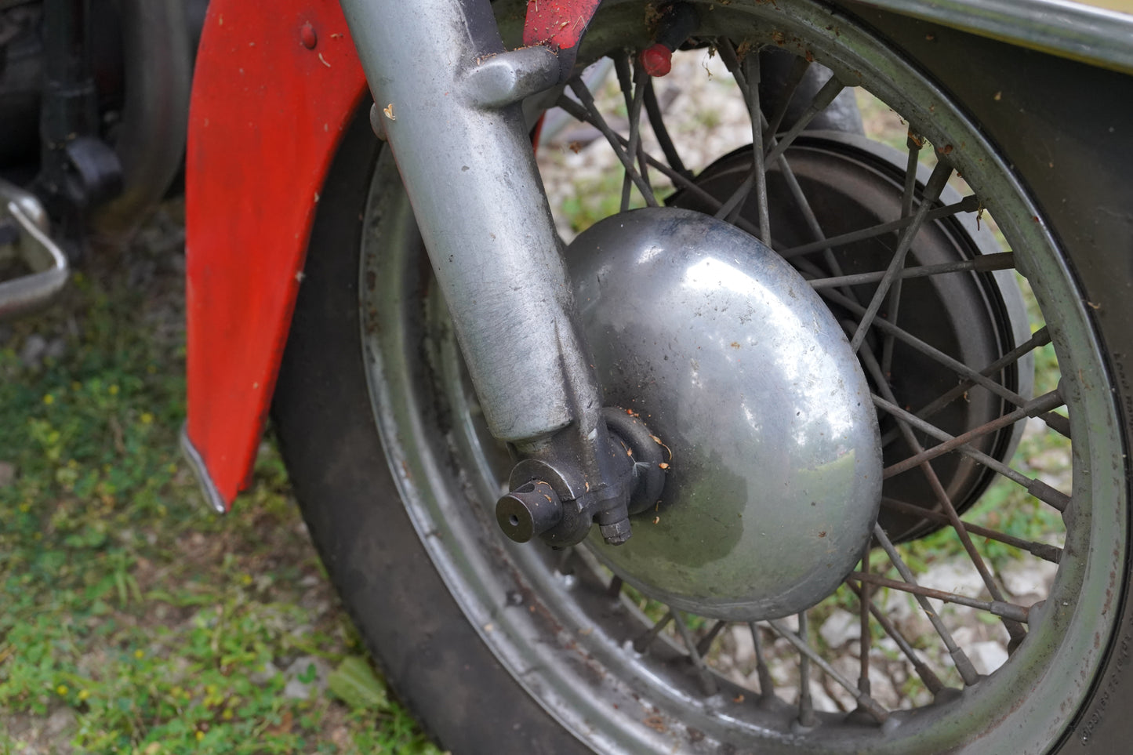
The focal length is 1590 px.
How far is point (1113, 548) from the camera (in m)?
0.664
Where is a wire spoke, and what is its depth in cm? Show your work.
Location: (942, 500)
Edge pixels: (863, 350), (1020, 640)
Size in the image = √((1020 − 863)² + (640 − 350)²) = 330 px
Real size ≈ 16.1 cm
Distance = focal length × real size ÷ size in the image = 1590 × 16.1 ÷ 330 = 77.6 cm
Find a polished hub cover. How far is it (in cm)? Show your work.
Location: (730, 413)
Edge pixels: (659, 208), (798, 610)
Size in the image = √((798 − 659)² + (610 − 208)²) = 425 px
Real size ≈ 19.3 cm
Distance = focal length × real size ÷ size in the image = 1590 × 19.3 ÷ 425 = 72.2 cm
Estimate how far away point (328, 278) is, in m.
0.907
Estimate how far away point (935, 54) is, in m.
0.647
